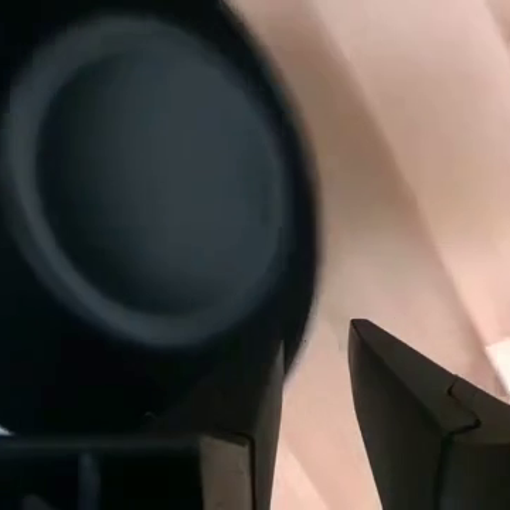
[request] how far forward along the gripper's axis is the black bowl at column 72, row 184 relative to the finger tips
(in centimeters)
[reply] 8.8 centimeters
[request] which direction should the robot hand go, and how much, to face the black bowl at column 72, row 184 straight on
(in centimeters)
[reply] 9.4 centimeters left and 1.8 centimeters up
